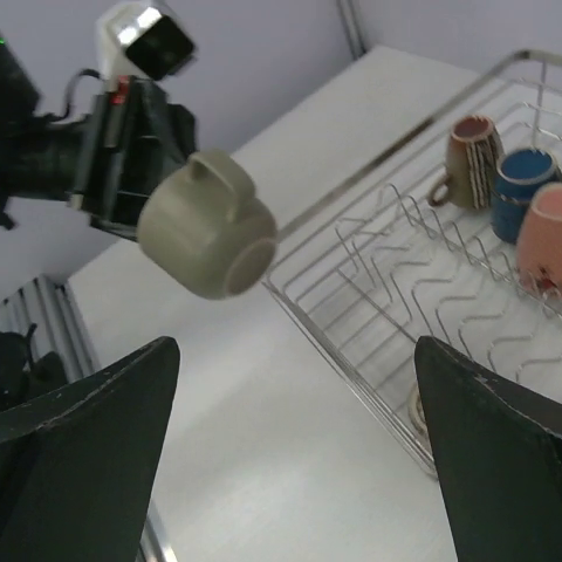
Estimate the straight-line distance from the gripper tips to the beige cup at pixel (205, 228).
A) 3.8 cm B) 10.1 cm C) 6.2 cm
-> B
